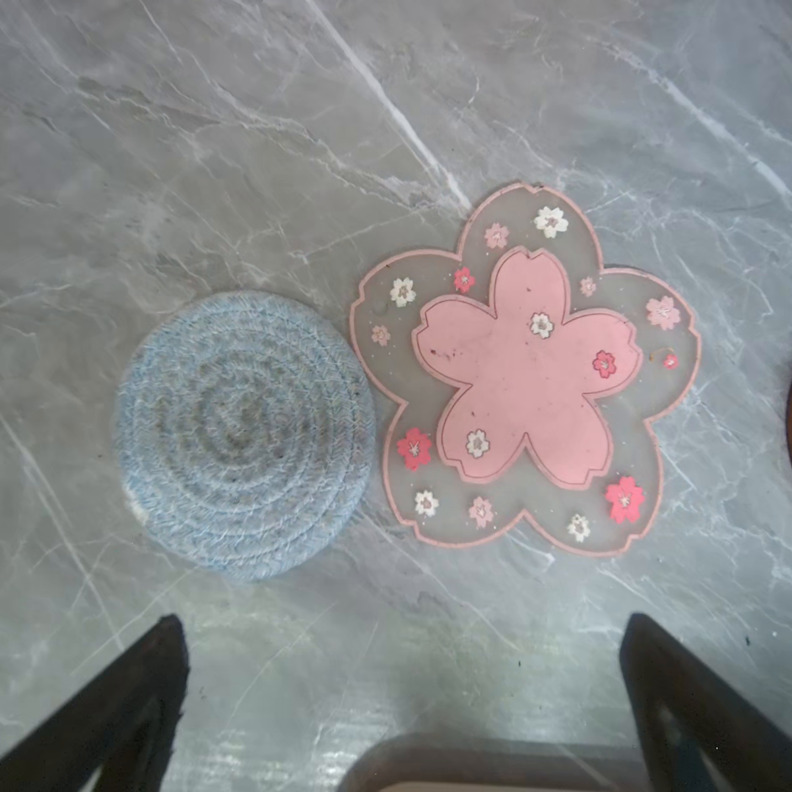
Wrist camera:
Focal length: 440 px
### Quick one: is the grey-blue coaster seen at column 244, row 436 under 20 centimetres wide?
yes

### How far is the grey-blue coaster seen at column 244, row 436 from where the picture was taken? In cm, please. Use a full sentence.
Measured from the camera, the grey-blue coaster seen at column 244, row 436 is 18.4 centimetres away.

